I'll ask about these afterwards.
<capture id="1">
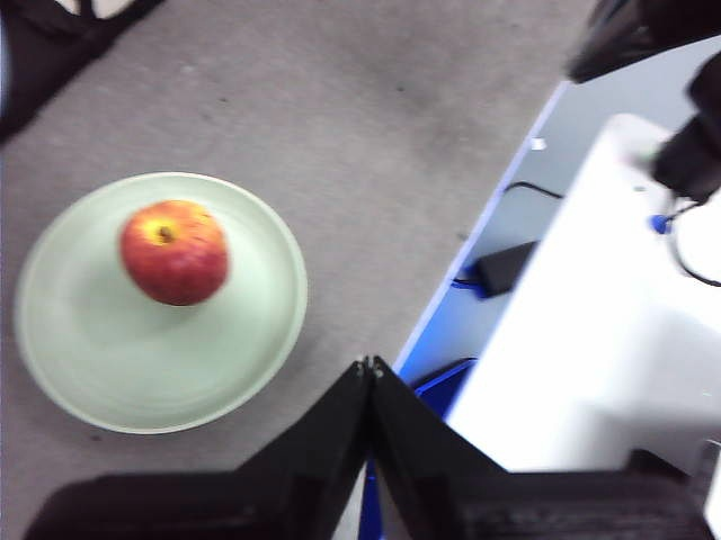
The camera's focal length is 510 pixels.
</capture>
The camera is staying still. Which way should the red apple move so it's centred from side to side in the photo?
right
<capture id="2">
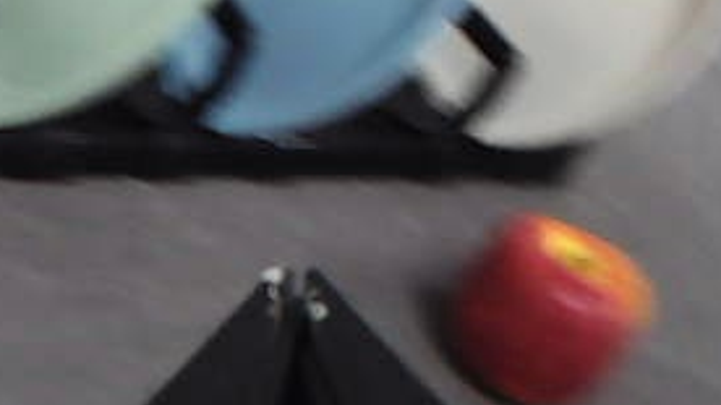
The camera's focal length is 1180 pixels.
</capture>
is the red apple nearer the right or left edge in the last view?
right
